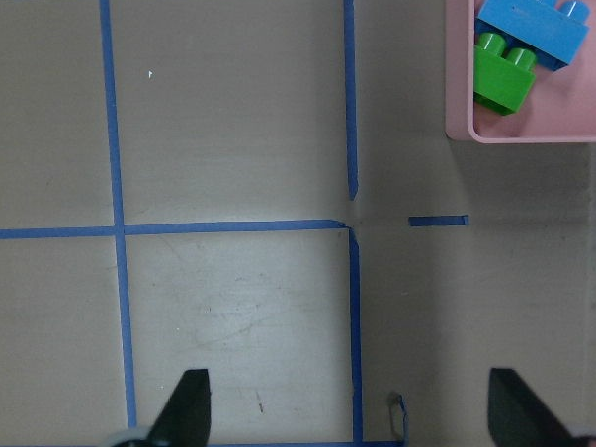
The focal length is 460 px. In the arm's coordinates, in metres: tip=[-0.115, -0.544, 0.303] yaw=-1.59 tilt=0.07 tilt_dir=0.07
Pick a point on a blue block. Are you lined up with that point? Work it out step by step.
Blue block: at (530, 21)
Spot straight below the gripper: (333, 254)
Offset right in the picture ≈ 0.180 m
Offset up in the picture ≈ 0.213 m
Picture right, in the arm's axes = (cos(yaw), sin(yaw)) = (cos(-1.59), sin(-1.59)) = (-0.019, -1.000)
Picture up, in the arm's axes = (-sin(yaw), cos(yaw)) = (1.000, -0.019)
Move = offset right × picture right + offset up × picture up = 0.180 × (-0.019, -1.000) + 0.213 × (1.000, -0.019) = (0.210, -0.184) m
Target = tip + move = (-0.115, -0.544) + (0.210, -0.184) = (0.095, -0.728) m
Distance to move = √(0.210² + (-0.184)²) = 0.279 m
Lined up (within 0.02 m)? 0.279 ≥ 0.02, so no
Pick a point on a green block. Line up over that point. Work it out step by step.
Green block: at (504, 80)
Spot straight below the gripper: (333, 254)
Offset right in the picture ≈ 0.158 m
Offset up in the picture ≈ 0.162 m
Picture right, in the arm's axes = (cos(yaw), sin(yaw)) = (cos(-1.59), sin(-1.59)) = (-0.019, -1.000)
Picture up, in the arm's axes = (-sin(yaw), cos(yaw)) = (1.000, -0.019)
Move = offset right × picture right + offset up × picture up = 0.158 × (-0.019, -1.000) + 0.162 × (1.000, -0.019) = (0.159, -0.161) m
Target = tip + move = (-0.115, -0.544) + (0.159, -0.161) = (0.044, -0.705) m
Distance to move = √(0.159² + (-0.161)²) = 0.226 m
Lined up already (within 0.02 m)? 0.226 ≥ 0.02, so no
